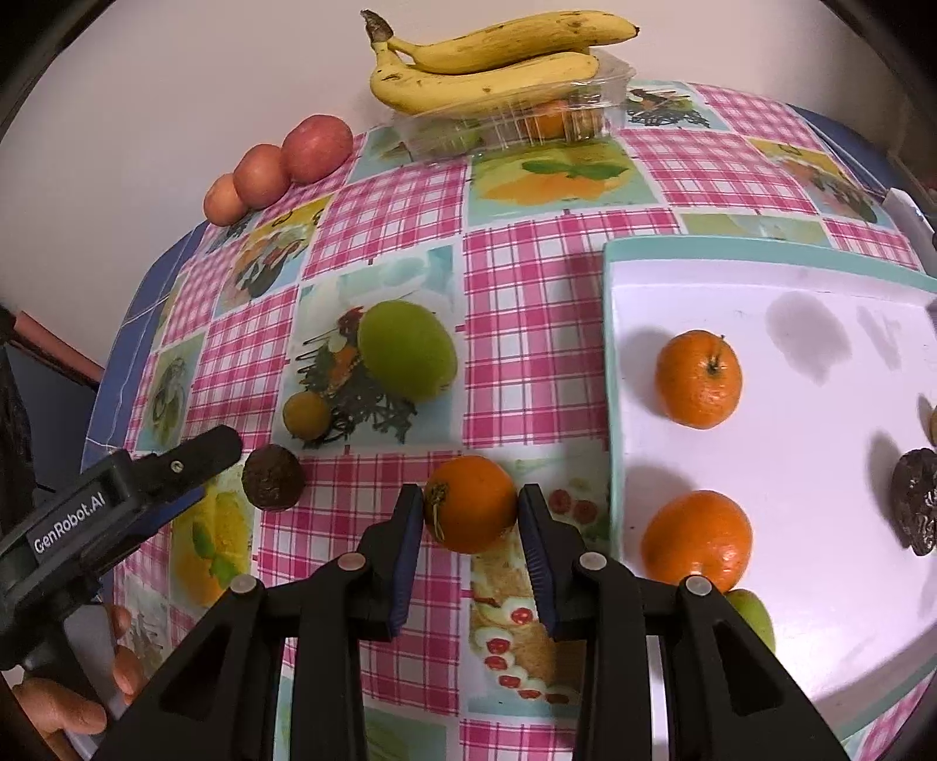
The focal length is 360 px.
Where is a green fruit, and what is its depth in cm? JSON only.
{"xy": [408, 352], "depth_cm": 14.3}
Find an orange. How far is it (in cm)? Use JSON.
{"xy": [701, 532], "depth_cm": 8.5}
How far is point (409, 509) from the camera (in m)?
0.099
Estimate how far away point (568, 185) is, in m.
0.186
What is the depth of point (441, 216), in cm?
20.5
